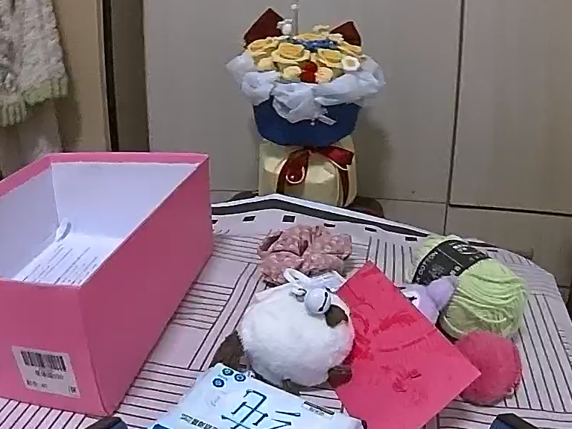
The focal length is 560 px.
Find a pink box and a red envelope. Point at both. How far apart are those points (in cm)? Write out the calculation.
Pink box: at (59, 288), depth ≈ 32.7 cm
Red envelope: at (407, 372), depth ≈ 38.8 cm
Difference across the image ≈ 23.5 cm
Depth difference = 38.8 - 32.7 = 6.1 cm
Distance = sqrt(difference across the image^2 + depth difference^2) = sqrt(23.5^2 + 6.1^2) = 24.3 cm
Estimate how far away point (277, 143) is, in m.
1.007
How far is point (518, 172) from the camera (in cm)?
120.6
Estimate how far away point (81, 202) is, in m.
0.619
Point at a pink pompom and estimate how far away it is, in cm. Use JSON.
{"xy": [494, 356], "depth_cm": 40.8}
